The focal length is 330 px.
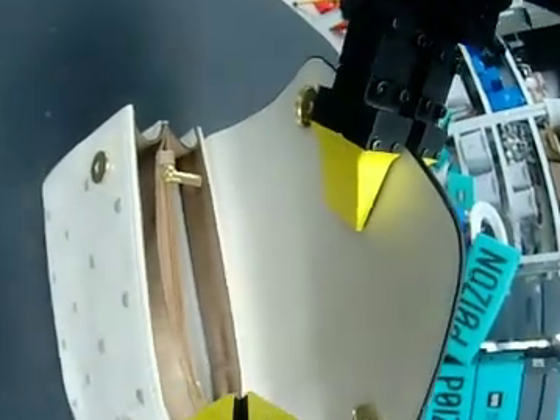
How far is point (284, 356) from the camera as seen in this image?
16.2cm

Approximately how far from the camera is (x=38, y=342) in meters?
0.184

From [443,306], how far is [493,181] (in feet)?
8.986

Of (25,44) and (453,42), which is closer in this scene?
(453,42)

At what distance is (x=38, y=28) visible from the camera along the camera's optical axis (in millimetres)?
226

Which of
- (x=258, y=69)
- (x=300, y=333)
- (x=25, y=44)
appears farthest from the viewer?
(x=258, y=69)

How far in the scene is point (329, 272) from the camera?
144mm

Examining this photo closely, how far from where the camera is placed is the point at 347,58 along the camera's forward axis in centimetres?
10.0

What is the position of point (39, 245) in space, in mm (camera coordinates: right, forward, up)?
(-183, 204, -20)

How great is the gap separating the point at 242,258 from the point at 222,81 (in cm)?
29.3

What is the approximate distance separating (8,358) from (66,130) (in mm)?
195

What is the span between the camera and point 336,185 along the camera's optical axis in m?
0.127

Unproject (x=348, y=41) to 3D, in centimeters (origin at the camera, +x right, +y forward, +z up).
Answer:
(2.4, 9.8, 5.6)

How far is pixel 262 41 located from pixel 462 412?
1039 millimetres

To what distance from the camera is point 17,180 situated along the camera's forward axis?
200 millimetres

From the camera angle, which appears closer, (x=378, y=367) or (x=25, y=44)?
(x=378, y=367)

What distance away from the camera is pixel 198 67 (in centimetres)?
37.2

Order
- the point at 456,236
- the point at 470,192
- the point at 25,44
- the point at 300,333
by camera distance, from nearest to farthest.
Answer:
the point at 456,236 → the point at 300,333 → the point at 25,44 → the point at 470,192

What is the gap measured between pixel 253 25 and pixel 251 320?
47.5 cm

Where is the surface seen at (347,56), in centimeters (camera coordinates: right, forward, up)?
(2.3, 10.0, 5.1)

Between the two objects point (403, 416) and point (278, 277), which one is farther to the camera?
point (278, 277)

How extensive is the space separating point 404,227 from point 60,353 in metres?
0.245

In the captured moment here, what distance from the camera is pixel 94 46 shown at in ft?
0.892
